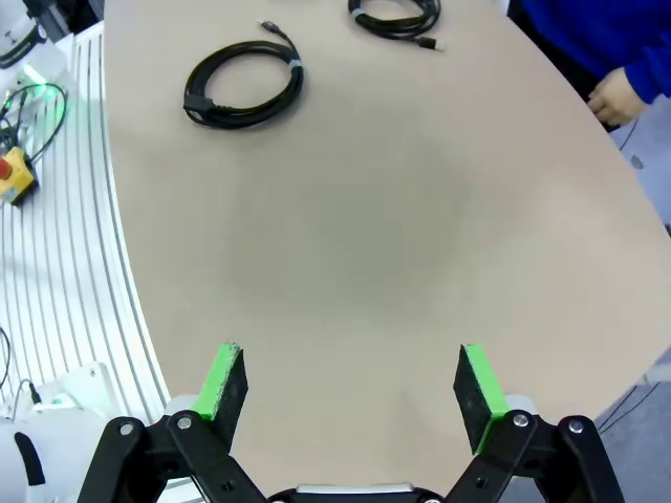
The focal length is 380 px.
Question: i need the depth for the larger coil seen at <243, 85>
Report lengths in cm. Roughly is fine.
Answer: Somewhere near 41 centimeters.

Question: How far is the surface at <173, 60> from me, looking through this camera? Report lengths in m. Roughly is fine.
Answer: 0.43 meters or so.

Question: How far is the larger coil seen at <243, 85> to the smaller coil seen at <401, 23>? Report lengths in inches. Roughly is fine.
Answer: roughly 9 inches

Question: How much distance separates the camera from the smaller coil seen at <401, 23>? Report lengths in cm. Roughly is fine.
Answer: The smaller coil seen at <401, 23> sits about 42 centimeters away.

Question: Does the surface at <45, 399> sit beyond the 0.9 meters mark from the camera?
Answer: no

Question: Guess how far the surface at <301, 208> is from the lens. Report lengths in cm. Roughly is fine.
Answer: Approximately 36 centimeters.

